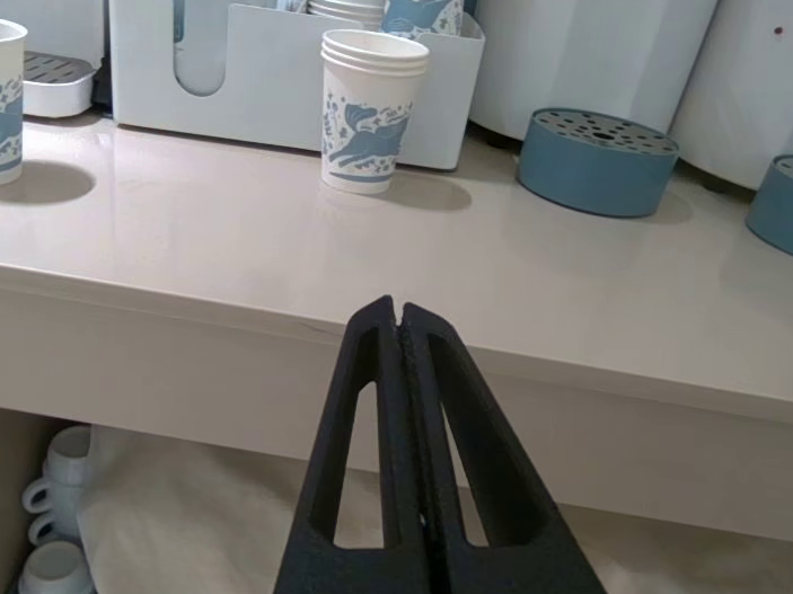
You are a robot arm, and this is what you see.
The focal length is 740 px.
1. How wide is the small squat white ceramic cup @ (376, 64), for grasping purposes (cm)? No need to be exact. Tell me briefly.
The small squat white ceramic cup @ (376, 64) measures 6 centimetres across.
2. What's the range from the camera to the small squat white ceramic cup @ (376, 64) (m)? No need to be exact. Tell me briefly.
Along the camera's viewing axis, the small squat white ceramic cup @ (376, 64) is 0.48 metres out.
